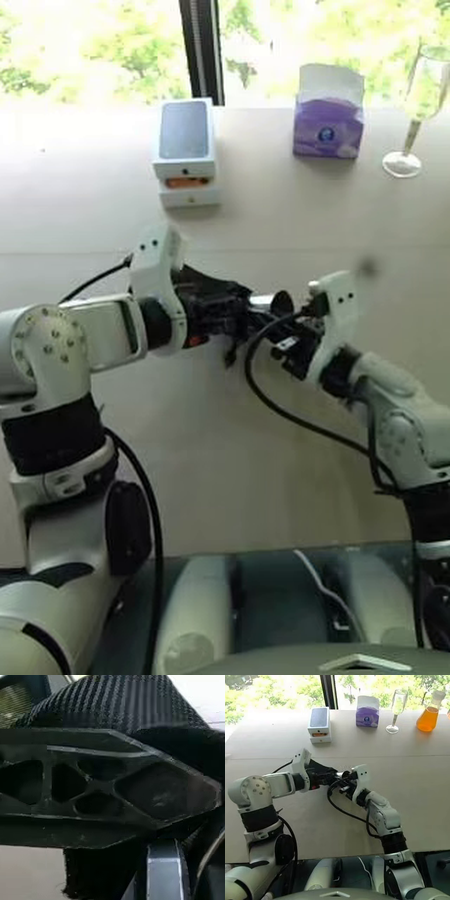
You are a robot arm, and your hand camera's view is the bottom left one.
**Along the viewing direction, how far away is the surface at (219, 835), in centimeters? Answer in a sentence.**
The estimated depth of the surface at (219, 835) from the camera is 7.1 cm.

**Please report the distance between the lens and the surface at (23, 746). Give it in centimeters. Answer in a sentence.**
The surface at (23, 746) appears at a camera distance of 8.7 cm.

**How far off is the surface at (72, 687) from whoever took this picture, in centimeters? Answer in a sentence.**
The distance from the camera to the surface at (72, 687) is 13.3 cm.

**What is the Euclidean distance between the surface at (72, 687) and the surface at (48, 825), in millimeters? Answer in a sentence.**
The surface at (72, 687) and the surface at (48, 825) sit about 62 mm from each other.

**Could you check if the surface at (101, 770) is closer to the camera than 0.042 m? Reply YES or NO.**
NO

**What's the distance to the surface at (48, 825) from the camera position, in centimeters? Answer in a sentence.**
The distance from the camera to the surface at (48, 825) is 8.7 cm.

